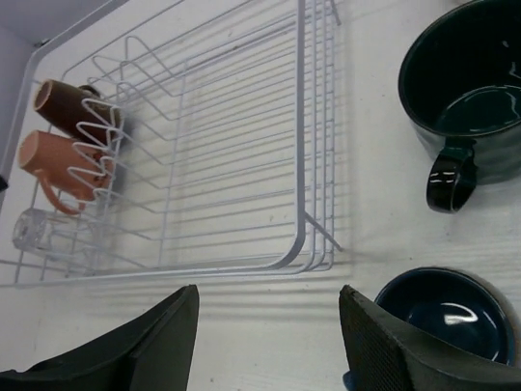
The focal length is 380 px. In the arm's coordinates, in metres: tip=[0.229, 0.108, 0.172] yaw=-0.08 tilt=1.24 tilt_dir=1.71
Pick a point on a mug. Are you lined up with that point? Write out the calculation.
Mug: at (46, 154)
Spot straight below the gripper: (386, 316)
Error right in the image: about -0.332 m
Error up in the image: about 0.186 m
Image right, in the arm's axes = (cos(yaw), sin(yaw)) = (cos(-0.08), sin(-0.08)) = (0.997, -0.080)
Image up, in the arm's axes = (-sin(yaw), cos(yaw)) = (0.080, 0.997)
Move = error right * image right + error up * image up = -0.332 * (0.997, -0.080) + 0.186 * (0.080, 0.997) = (-0.316, 0.212) m
New position = tip + move = (0.229, 0.108) + (-0.316, 0.212) = (-0.087, 0.320) m
Distance to move = sqrt((-0.316)^2 + 0.212^2) = 0.381 m
Lined up (within 0.02 m)? 0.381 >= 0.02, so no
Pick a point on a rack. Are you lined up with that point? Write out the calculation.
Rack: at (220, 150)
Spot straight below the gripper: (386, 316)
Error right in the image: about -0.167 m
Error up in the image: about 0.190 m
Image right, in the arm's axes = (cos(yaw), sin(yaw)) = (cos(-0.08), sin(-0.08)) = (0.997, -0.080)
Image up, in the arm's axes = (-sin(yaw), cos(yaw)) = (0.080, 0.997)
Move = error right * image right + error up * image up = -0.167 * (0.997, -0.080) + 0.190 * (0.080, 0.997) = (-0.151, 0.203) m
New position = tip + move = (0.229, 0.108) + (-0.151, 0.203) = (0.078, 0.311) m
Distance to move = sqrt((-0.151)^2 + 0.203^2) = 0.253 m
Lined up (within 0.02 m)? 0.253 >= 0.02, so no
